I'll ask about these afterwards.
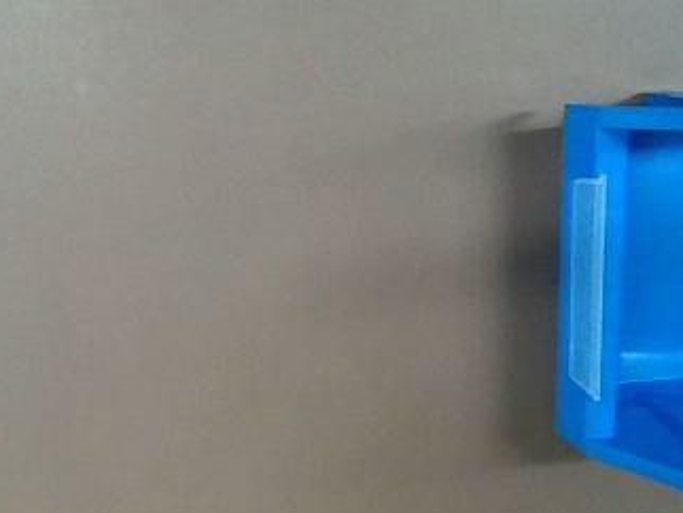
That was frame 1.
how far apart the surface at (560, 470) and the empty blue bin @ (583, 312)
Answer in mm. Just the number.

150

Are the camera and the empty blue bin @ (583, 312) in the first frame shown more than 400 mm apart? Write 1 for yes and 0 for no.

1

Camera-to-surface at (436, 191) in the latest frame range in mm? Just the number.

611

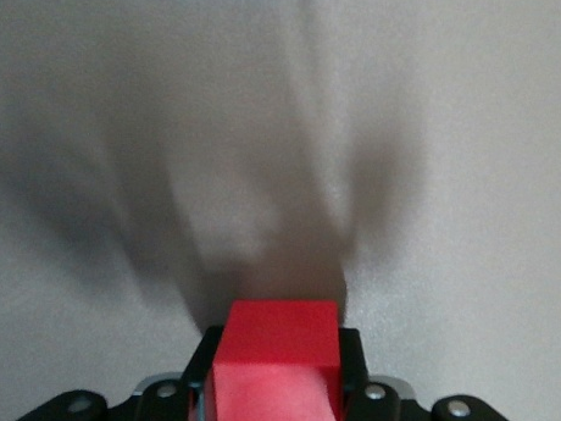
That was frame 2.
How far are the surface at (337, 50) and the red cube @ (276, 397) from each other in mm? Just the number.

97

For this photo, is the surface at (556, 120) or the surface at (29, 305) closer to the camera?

surface at (556, 120)

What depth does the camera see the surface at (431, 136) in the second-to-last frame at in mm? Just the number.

602

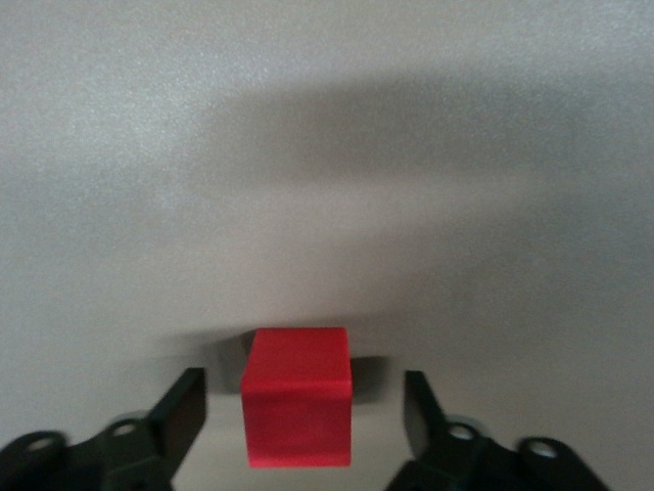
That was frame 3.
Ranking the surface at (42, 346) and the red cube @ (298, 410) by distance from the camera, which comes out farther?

surface at (42, 346)

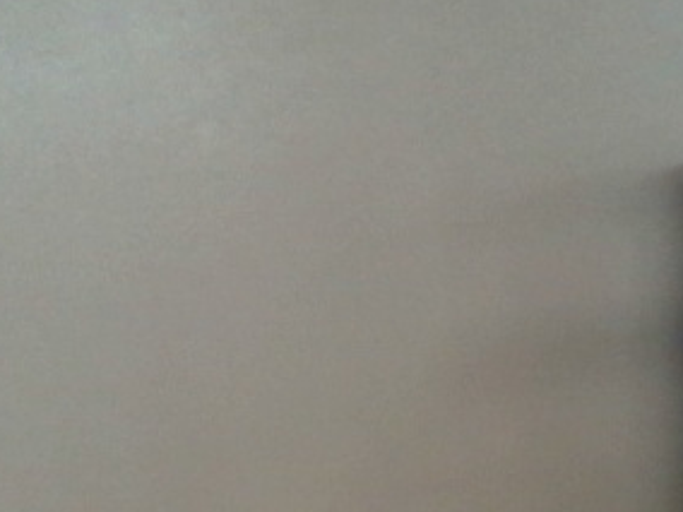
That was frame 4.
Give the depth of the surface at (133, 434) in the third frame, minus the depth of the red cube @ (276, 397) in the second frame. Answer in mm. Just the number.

-21

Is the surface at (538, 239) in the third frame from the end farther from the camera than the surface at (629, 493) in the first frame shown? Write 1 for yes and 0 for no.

0

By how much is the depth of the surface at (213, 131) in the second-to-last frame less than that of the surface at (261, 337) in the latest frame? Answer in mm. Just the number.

477

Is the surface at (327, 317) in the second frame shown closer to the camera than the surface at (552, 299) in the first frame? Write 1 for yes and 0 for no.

1

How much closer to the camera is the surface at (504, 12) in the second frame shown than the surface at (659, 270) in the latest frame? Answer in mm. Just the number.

470

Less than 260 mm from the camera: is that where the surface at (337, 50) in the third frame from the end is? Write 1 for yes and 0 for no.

1

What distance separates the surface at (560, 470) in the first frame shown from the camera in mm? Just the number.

674

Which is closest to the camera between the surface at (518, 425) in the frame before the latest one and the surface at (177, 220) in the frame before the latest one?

surface at (177, 220) in the frame before the latest one

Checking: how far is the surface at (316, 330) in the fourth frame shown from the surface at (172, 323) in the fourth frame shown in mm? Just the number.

95

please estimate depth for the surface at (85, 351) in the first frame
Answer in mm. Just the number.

605

